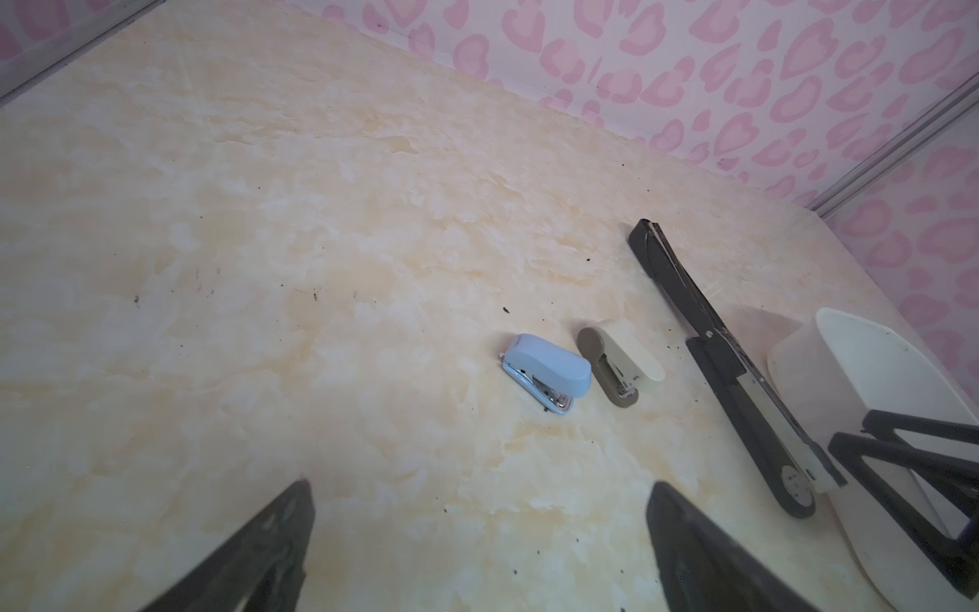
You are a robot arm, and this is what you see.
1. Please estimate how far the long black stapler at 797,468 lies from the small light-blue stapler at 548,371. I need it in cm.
About 23 cm.
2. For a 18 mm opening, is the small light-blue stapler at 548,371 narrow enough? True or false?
False.
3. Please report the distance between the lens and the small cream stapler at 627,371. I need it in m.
About 0.26 m.
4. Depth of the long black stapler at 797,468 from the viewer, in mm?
About 272 mm.
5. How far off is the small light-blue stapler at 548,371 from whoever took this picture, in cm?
About 23 cm.
